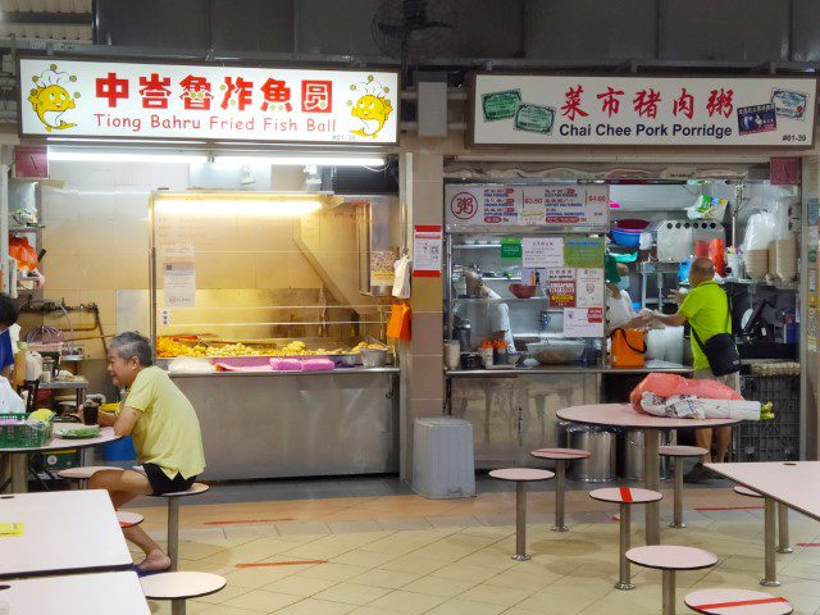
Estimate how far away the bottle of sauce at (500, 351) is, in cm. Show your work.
Edge pixels: (498, 338), (499, 364)
True span ≈ 23.4 cm
Apparent span = √((499 - 498)² + (364 - 338)²) = 26 px
Focal length ≈ 1120 px
Depth = focal length · true span / apparent span = 1120 · 23.4 / 26 = 1008.0 cm
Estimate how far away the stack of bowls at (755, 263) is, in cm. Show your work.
Edge pixels: (755, 249), (755, 280)
True span ≈ 28.2 cm
Apparent span = 280 - 249 = 31 px
Depth = focal length · true span / apparent span = 1120 · 28.2 / 31 = 1018.8 cm
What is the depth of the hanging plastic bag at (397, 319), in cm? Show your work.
Edge pixels: (399, 301), (399, 342)
True span ≈ 34.0 cm
Apparent span = 342 - 301 = 41 px
Depth = focal length · true span / apparent span = 1120 · 34.0 / 41 = 928.8 cm
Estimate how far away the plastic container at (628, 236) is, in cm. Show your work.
Edge pixels: (611, 235), (640, 237)
True span ≈ 28.1 cm
Apparent span = √((640 - 611)² + (237 - 235)²) = 29 px
Depth = focal length · true span / apparent span = 1120 · 28.1 / 29 = 1085.2 cm
